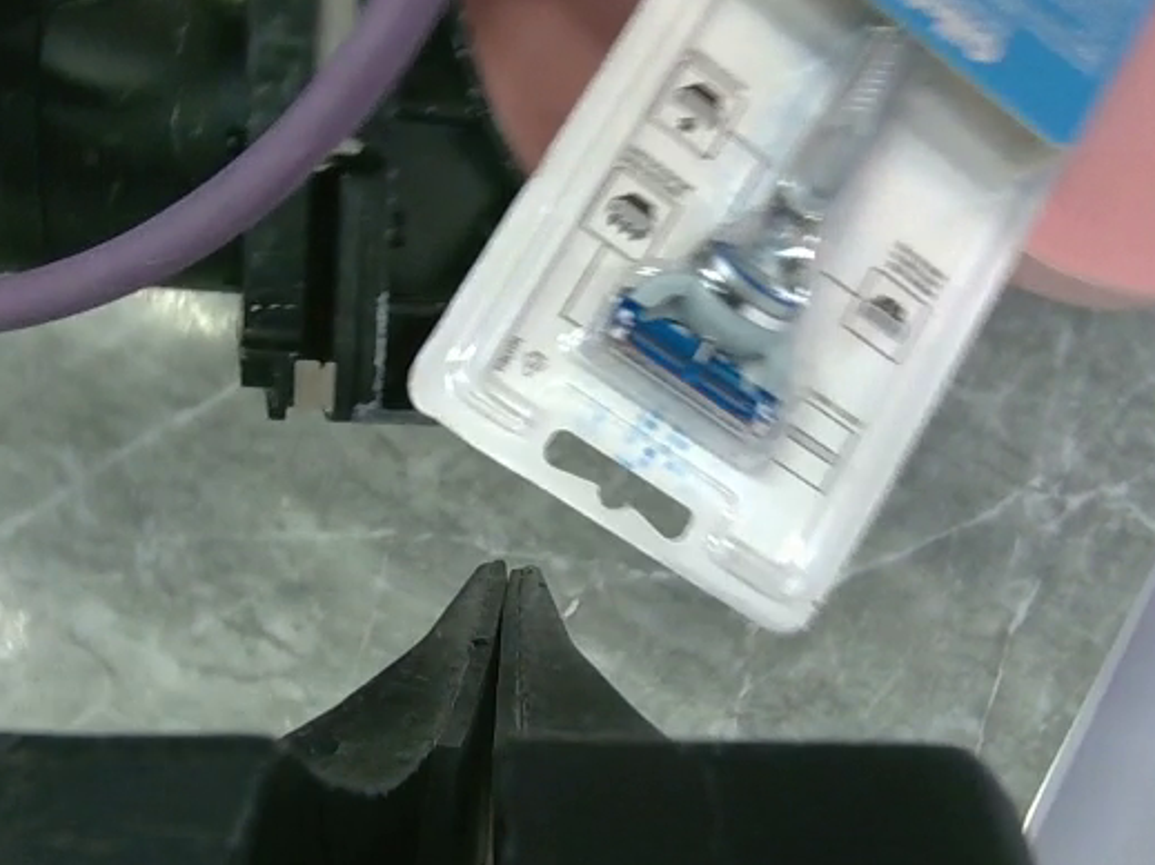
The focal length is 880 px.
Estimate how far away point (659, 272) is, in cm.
18.5
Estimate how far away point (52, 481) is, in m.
0.333
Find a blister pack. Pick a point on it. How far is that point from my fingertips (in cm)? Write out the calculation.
Where the fingertips would meet: pixel (506, 584), depth ≈ 14.9 cm
Blister pack: pixel (715, 319), depth ≈ 18.0 cm
Forward = object depth − fingertip depth = 18.0 − 14.9 = 3.1 cm
Right of the fingertips ≈ 4.2 cm
Down from the fingertips ≈ -5.1 cm
Total distance = √(forward² + right² + down²) = √(3.1² + 4.2² + (-5.1)²) = 7.3 cm
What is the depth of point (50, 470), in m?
0.333
